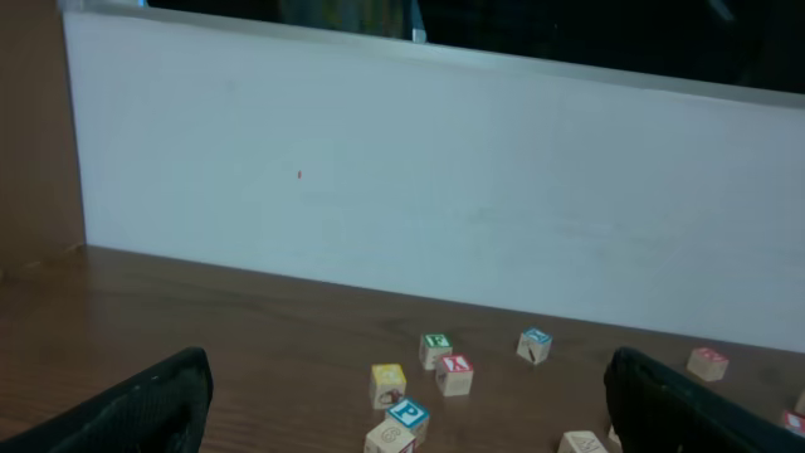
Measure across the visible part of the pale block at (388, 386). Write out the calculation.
Real span ≈ 3.4 cm
Opposite edges: (370, 386), (405, 386)
Span in the image = 405 − 370 = 35 px
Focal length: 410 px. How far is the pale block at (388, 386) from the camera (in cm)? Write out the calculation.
Distance from the camera = focal length × real span ÷ span in the image = 410 × 3.4 ÷ 35 = 39.8 cm
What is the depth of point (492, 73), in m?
0.564
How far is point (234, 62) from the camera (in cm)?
58.2
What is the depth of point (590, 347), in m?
0.572
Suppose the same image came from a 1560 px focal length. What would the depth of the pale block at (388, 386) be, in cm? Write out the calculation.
Distance from the camera = focal length × real span ÷ span in the image = 1560 × 3.4 ÷ 35 = 151.5 cm
